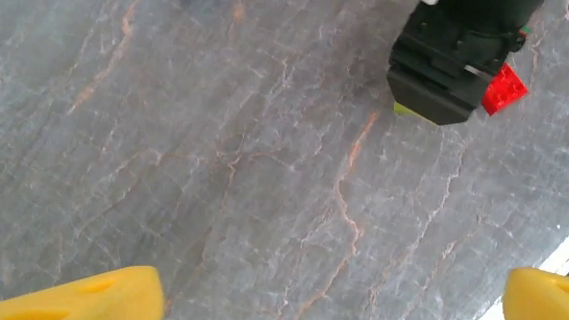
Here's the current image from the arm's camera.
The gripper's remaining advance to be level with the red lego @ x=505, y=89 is 25.8 cm.
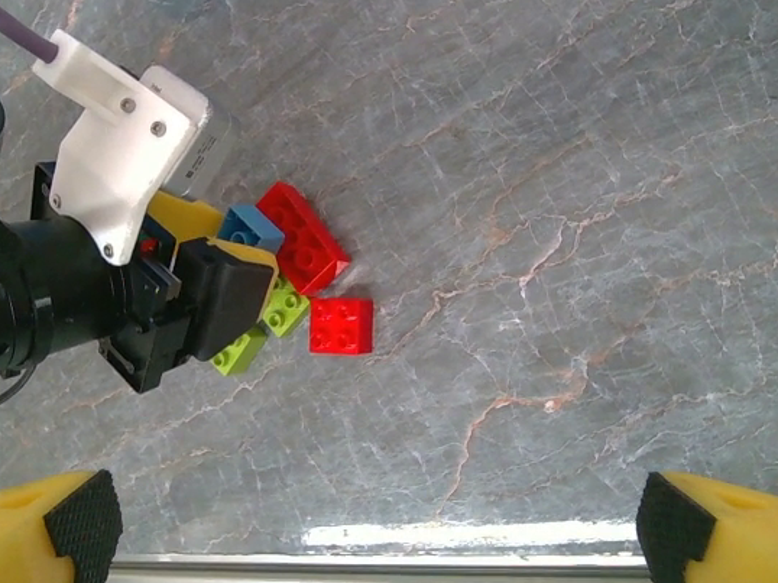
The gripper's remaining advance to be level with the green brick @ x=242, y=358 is 22.9 cm.
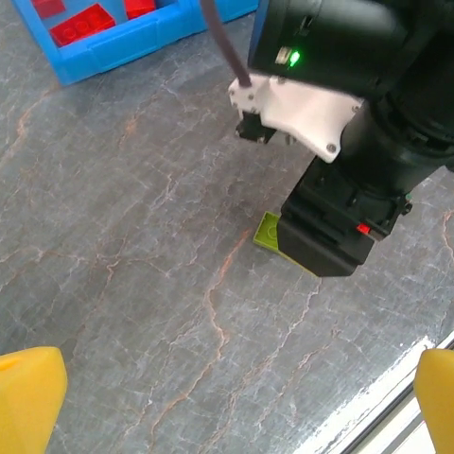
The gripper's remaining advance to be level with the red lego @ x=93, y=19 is 39.8 cm.
